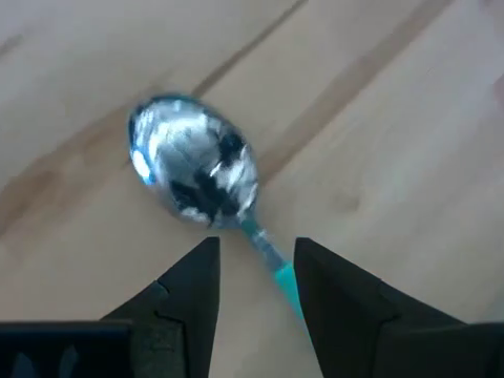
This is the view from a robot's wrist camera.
the teal handle at x=284, y=276 horizontal side vs hand ... right
Wrist-cam up/down from the gripper's centerline toward the teal handle at x=284, y=276 ... down
gripper advance to level with the teal handle at x=284, y=276 (centimeters) ... 2.4
